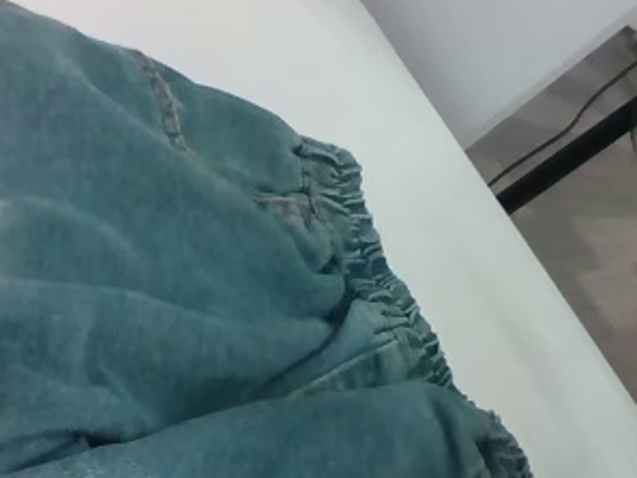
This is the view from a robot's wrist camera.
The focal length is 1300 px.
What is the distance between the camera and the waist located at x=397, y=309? approx. 559 mm
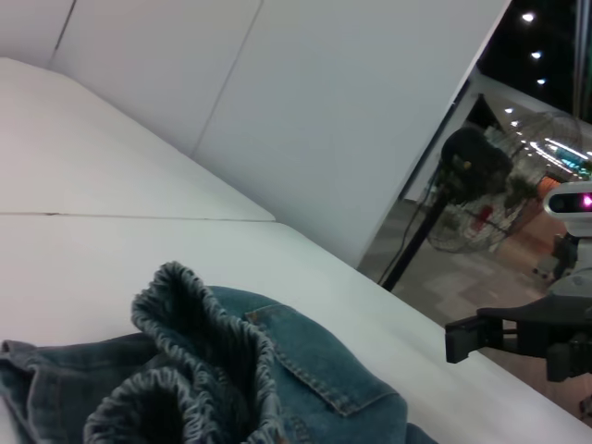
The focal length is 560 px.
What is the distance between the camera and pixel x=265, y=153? approx. 1001 mm
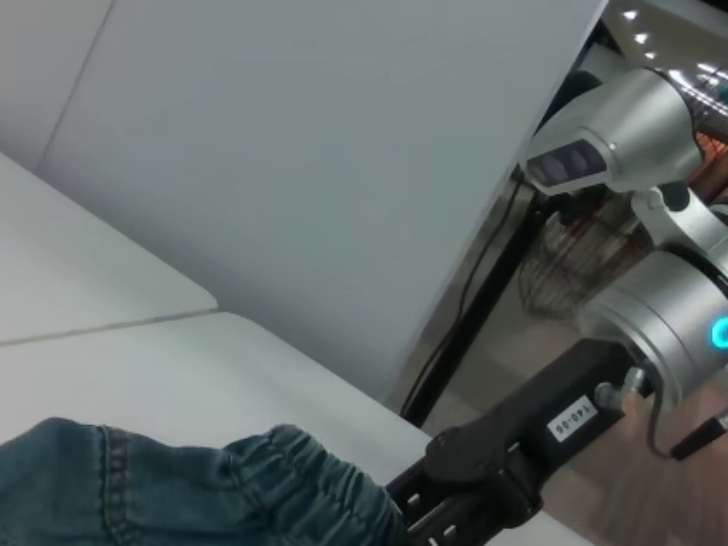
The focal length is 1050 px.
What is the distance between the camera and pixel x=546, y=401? approx. 511 mm
